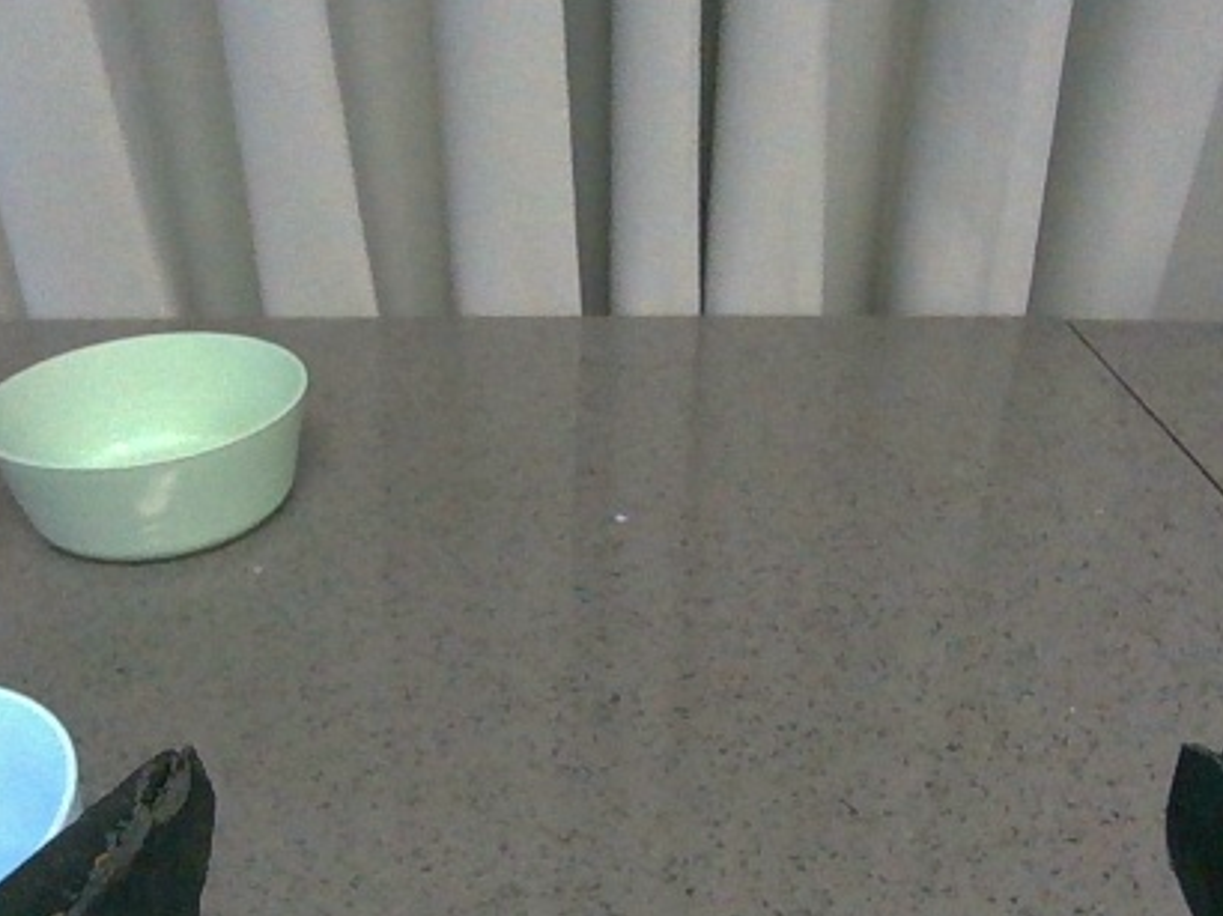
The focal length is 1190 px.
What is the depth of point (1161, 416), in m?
0.518
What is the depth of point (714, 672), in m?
0.364
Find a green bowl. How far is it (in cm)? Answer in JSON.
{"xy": [123, 440], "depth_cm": 48.6}
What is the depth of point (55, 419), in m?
0.463
